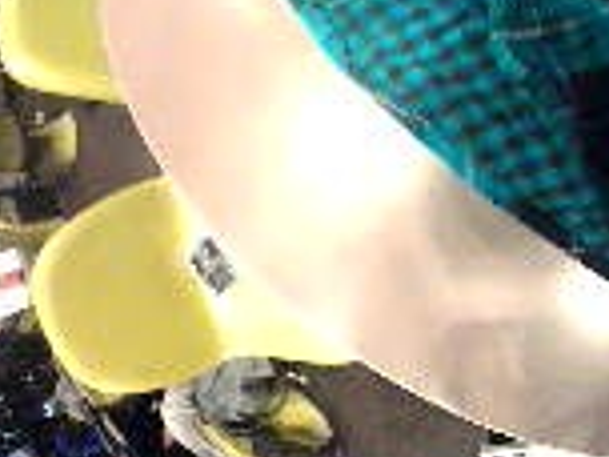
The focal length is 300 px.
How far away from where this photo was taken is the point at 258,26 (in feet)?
0.482

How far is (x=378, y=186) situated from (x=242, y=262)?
10.5 centimetres

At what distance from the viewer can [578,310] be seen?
0.317ft

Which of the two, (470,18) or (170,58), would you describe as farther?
(170,58)

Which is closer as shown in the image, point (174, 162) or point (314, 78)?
point (314, 78)

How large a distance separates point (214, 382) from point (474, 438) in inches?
42.78

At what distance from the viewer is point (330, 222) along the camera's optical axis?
0.504ft

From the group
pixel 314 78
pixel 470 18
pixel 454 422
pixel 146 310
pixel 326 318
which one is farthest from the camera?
pixel 454 422

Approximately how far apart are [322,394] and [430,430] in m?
0.523

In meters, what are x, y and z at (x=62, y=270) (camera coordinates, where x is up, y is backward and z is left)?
(-0.080, -0.525, 0.514)

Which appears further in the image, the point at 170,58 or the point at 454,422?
the point at 454,422

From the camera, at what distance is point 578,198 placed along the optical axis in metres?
0.084

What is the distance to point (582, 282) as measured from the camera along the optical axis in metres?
0.095

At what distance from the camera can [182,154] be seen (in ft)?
0.665

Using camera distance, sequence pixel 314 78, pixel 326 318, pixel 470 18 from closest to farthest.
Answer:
pixel 470 18
pixel 314 78
pixel 326 318

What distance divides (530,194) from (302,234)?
112 millimetres

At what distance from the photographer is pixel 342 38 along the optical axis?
0.389 feet

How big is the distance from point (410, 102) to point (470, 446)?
1424 millimetres

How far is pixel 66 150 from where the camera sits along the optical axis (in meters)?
2.052

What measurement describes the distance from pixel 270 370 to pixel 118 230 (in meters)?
0.810

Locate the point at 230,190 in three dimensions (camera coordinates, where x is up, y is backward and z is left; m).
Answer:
(0.024, -0.186, 0.047)

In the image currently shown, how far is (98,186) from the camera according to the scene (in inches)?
79.66

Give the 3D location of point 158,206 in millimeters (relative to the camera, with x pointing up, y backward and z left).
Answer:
(57, -687, 354)
